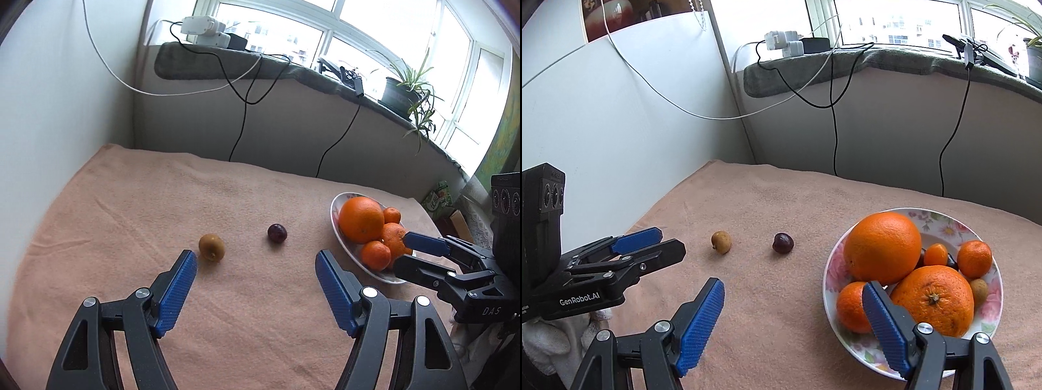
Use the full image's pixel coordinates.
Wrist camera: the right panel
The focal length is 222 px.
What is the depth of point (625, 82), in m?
0.259
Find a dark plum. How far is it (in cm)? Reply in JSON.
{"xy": [783, 243], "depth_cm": 25.6}
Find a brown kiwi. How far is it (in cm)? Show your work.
Pixel: (721, 242)
Edge pixels: (719, 230), (724, 254)
Span in pixels = √((724 - 719)² + (254 - 230)²) = 25 px
Physical span ≈ 3.2 cm
Distance = focal length × physical span / span in pixels = 222 × 3.2 / 25 = 28.4 cm
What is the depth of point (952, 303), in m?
0.115
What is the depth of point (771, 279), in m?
0.239
